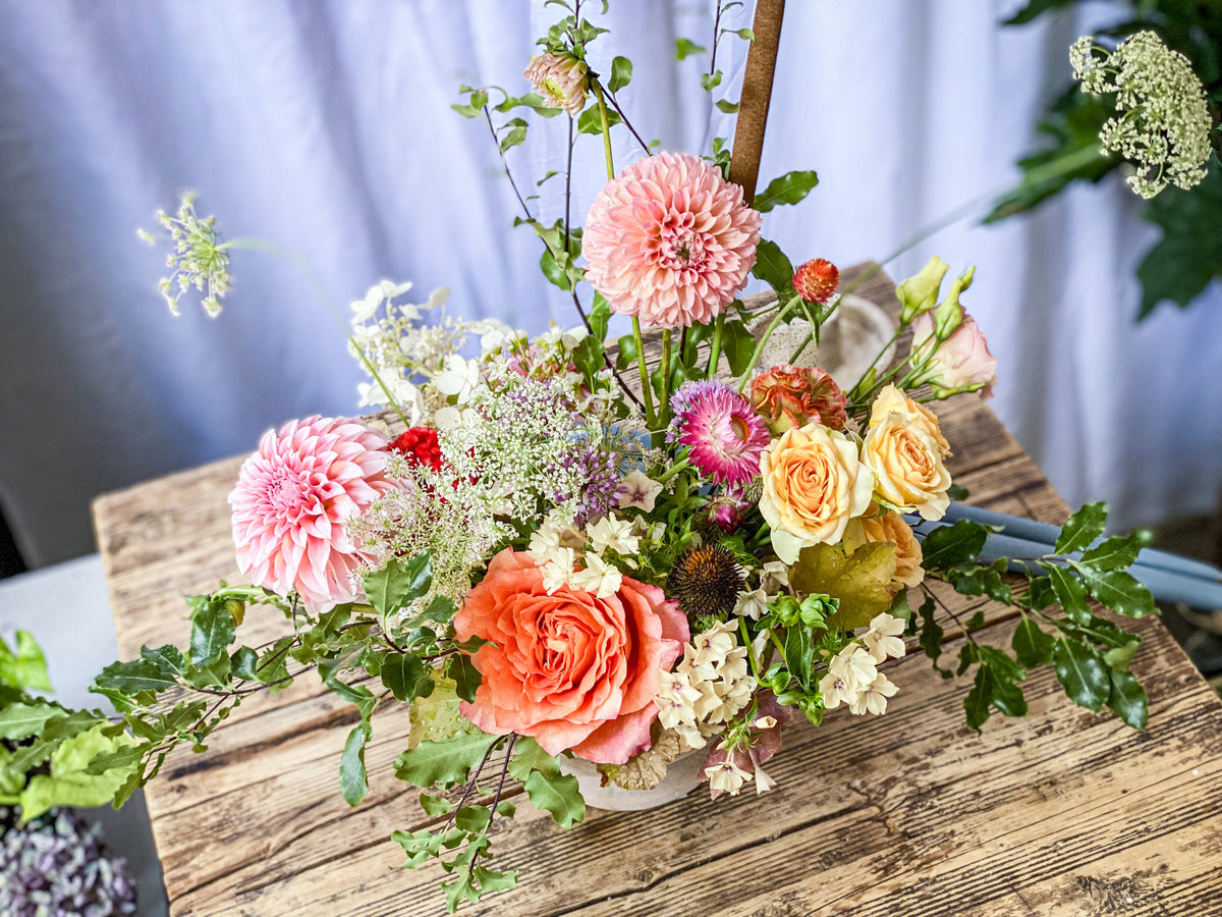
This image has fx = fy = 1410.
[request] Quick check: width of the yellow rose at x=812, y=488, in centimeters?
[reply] My estimate is 6.0 centimetres.
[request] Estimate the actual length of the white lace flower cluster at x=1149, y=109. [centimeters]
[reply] 8.3 centimetres.
